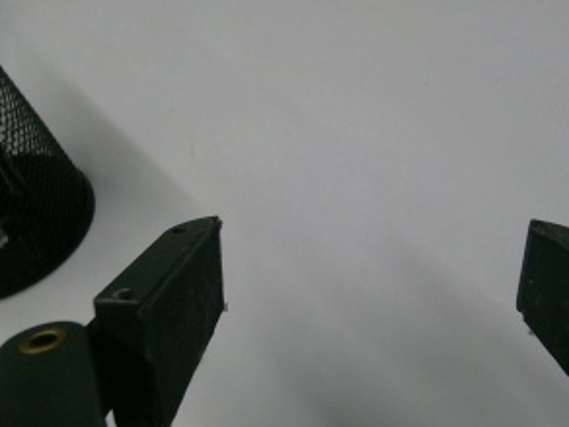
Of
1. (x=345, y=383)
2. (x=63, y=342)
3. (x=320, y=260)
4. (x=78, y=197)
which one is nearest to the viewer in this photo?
(x=63, y=342)

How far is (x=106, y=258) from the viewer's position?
0.650 ft

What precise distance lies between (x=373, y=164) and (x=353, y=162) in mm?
10

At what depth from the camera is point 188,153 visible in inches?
9.13

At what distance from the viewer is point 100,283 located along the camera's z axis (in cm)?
19.1

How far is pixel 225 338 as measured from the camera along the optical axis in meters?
0.171

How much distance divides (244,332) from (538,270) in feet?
0.382

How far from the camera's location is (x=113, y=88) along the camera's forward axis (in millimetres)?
269

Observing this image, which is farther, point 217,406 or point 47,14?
point 47,14

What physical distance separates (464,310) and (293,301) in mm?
71

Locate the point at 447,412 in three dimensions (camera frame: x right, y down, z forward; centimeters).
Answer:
(5.9, 7.2, 14.7)

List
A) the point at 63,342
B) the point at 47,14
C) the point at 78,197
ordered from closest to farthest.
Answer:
the point at 63,342 < the point at 78,197 < the point at 47,14

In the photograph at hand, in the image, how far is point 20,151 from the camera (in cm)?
17.6

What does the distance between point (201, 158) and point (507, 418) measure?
0.181 m

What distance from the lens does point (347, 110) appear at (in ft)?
0.793

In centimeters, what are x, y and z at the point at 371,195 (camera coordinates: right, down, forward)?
(4.3, -0.9, 20.5)

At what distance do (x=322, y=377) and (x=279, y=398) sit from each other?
0.017 m

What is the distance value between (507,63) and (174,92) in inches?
8.24

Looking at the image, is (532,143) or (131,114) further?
(131,114)

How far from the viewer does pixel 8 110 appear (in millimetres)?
168

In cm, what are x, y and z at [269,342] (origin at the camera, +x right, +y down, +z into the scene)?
(-0.5, 5.1, 16.9)

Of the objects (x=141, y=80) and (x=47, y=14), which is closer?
(x=141, y=80)

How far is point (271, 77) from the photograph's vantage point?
264mm
